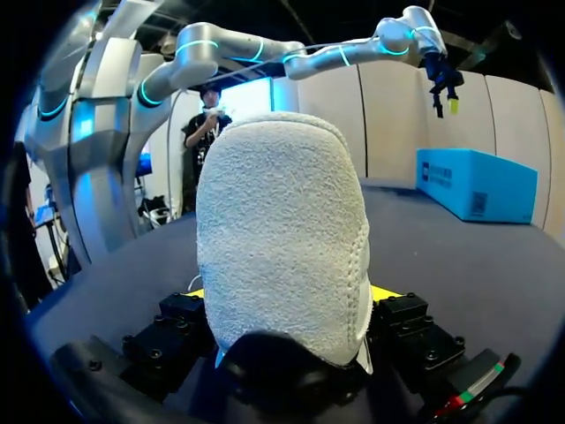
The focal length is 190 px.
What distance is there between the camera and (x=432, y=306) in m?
0.11

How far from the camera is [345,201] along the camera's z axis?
0.200 ft

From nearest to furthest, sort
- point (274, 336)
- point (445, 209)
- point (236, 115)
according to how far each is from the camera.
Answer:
1. point (274, 336)
2. point (445, 209)
3. point (236, 115)

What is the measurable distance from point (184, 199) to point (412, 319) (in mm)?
3261

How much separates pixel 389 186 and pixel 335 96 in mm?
1335

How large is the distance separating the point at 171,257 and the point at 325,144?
0.839ft

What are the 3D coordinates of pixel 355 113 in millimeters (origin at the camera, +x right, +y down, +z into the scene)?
(527, -904, 1377)

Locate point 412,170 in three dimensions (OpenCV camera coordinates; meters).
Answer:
(1.120, -0.441, 1.471)

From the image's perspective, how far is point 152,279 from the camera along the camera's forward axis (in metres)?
0.17

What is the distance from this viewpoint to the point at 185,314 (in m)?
0.07

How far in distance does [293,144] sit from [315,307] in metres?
0.05

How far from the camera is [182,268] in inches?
7.54

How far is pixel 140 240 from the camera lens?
0.27 metres

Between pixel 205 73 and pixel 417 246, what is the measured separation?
58.6 cm

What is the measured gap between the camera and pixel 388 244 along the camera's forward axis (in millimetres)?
222

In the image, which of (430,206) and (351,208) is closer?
(351,208)

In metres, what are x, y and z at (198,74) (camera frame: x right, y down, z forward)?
(-0.251, -0.372, 0.327)

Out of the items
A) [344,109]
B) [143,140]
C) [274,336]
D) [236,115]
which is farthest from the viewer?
[236,115]

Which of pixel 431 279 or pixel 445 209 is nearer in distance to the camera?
pixel 431 279

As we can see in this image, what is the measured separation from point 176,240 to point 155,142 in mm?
2757

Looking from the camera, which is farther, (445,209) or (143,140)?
(143,140)

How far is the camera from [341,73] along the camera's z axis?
1308mm

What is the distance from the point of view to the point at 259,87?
168.9 cm
